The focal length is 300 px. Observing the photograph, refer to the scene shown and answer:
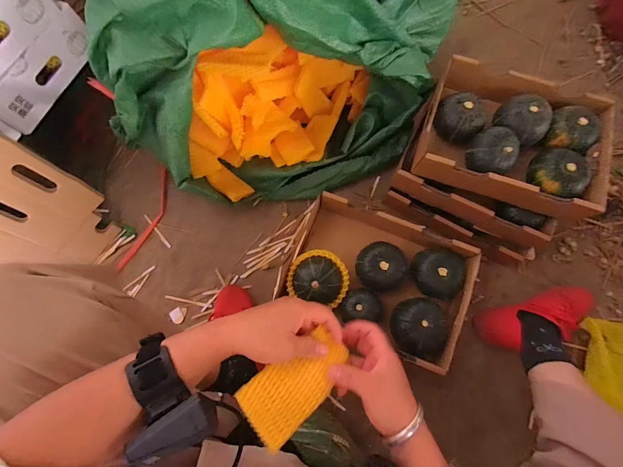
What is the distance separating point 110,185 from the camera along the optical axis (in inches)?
28.11

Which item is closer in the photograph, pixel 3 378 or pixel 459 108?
pixel 3 378

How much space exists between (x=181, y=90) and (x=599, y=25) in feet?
3.848

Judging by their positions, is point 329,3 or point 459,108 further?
point 459,108

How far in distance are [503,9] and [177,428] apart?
125.2 centimetres

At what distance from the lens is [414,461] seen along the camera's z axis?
0.965ft

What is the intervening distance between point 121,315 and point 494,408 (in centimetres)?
69.7

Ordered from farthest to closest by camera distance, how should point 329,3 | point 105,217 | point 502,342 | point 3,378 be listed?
point 105,217 → point 502,342 → point 329,3 → point 3,378

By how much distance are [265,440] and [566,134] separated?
0.681 m

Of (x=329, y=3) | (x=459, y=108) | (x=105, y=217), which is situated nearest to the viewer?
(x=329, y=3)

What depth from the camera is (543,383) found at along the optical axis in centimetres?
47.5

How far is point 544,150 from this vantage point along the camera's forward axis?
54.8 cm

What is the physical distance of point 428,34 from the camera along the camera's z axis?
2.101ft

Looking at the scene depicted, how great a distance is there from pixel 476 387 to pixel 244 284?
0.546 metres

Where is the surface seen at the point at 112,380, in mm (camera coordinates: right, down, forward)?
(-184, 136, 276)

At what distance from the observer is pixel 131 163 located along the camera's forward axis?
738 mm

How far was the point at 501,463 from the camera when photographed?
1.865 ft

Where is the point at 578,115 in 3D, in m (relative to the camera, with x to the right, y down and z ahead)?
(0.486, -0.215, 0.540)

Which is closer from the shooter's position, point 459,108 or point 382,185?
point 459,108

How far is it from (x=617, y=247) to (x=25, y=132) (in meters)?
1.339

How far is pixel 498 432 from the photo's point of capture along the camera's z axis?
0.588 metres

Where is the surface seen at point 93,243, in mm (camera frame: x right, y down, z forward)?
(-493, 22, 674)

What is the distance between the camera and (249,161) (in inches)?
26.93
